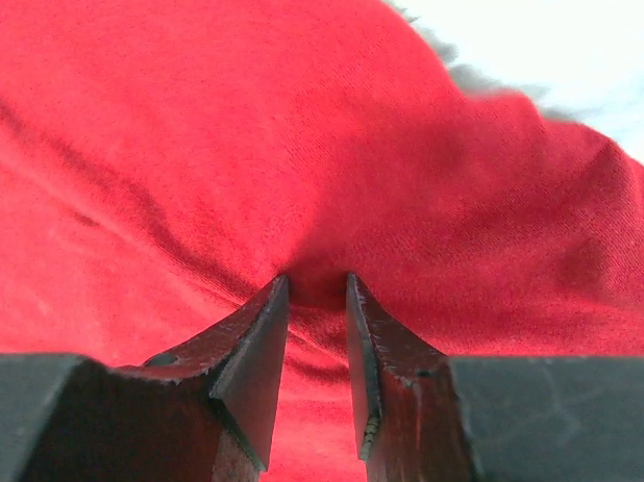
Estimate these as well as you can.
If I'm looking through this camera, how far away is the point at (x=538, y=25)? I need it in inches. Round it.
4in.
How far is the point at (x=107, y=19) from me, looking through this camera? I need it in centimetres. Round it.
12cm.
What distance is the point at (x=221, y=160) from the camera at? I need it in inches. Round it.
5in.
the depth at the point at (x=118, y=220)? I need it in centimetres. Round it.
15cm.
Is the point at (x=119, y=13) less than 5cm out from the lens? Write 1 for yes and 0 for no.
0
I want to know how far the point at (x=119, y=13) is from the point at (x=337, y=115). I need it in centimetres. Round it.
7cm.
